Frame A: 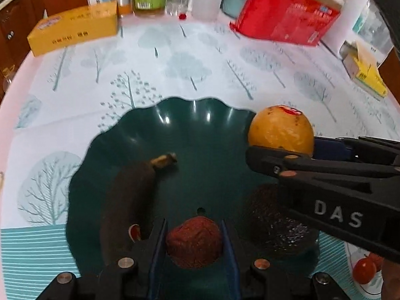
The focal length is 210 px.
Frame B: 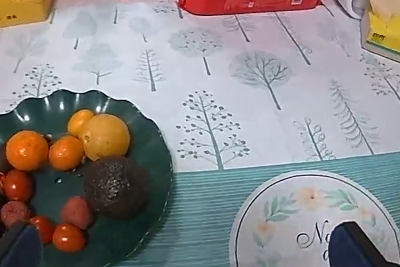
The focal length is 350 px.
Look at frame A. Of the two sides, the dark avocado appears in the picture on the right.
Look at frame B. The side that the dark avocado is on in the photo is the left.
